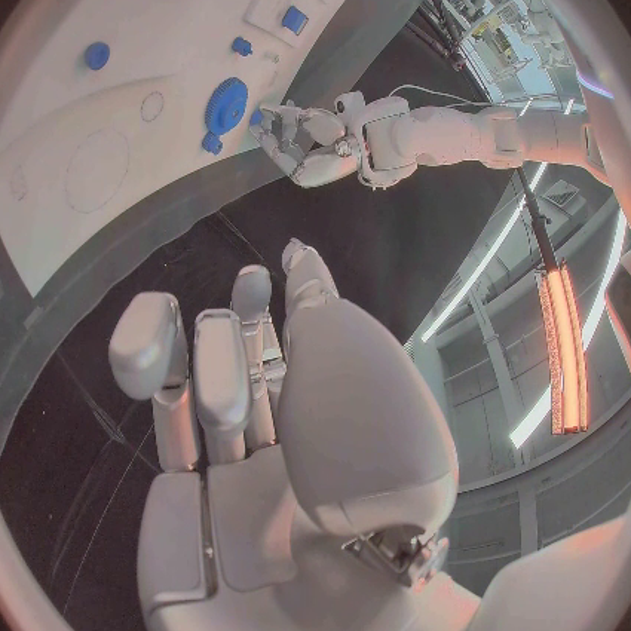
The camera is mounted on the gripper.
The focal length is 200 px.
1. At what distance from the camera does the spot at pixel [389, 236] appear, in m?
approximately 1.139 m
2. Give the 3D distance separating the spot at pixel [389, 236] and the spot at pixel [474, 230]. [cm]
approximately 65.8 cm
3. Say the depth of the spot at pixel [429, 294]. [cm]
approximately 134.0 cm
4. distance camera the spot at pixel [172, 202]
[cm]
approximately 22.7 cm
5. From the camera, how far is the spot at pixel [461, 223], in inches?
approximately 42.4 in
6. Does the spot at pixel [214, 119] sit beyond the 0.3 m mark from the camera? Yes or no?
no
